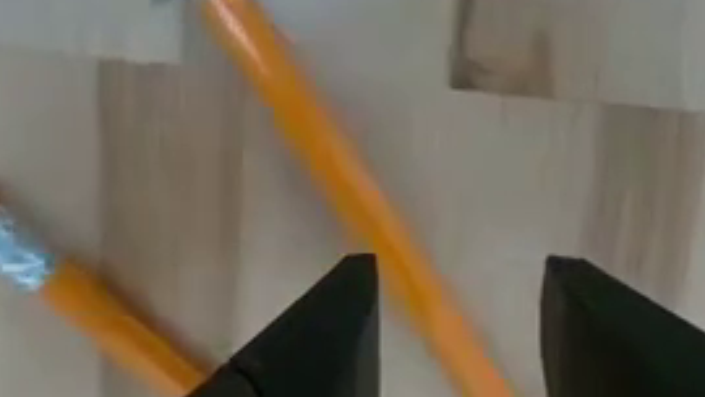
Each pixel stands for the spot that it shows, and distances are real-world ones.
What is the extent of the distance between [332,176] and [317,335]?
6.0cm

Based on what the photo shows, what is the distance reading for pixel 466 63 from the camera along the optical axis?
0.136 m

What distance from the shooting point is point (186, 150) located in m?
0.142

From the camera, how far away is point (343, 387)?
7.4 cm

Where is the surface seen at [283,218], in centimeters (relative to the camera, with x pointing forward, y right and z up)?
(14.4, -1.1, -0.3)

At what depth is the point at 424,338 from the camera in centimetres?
14.6

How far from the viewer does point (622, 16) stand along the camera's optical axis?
0.133 meters

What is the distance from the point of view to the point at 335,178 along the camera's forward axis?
139 mm

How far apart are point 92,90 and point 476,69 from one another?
63 millimetres

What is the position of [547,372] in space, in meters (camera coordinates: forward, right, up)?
(0.101, 0.023, -0.020)

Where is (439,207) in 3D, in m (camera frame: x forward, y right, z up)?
(0.142, 0.015, -0.001)

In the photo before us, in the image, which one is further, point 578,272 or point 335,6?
point 335,6

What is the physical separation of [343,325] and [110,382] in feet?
0.268

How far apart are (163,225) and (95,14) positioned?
0.119ft

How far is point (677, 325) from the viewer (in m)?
0.083

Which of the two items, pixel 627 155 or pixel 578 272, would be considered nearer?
pixel 578 272

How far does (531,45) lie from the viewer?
135 millimetres

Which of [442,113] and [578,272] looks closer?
[578,272]

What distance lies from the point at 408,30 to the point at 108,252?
0.063 m

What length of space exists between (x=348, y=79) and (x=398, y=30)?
0.011m

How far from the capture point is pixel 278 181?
0.142 m
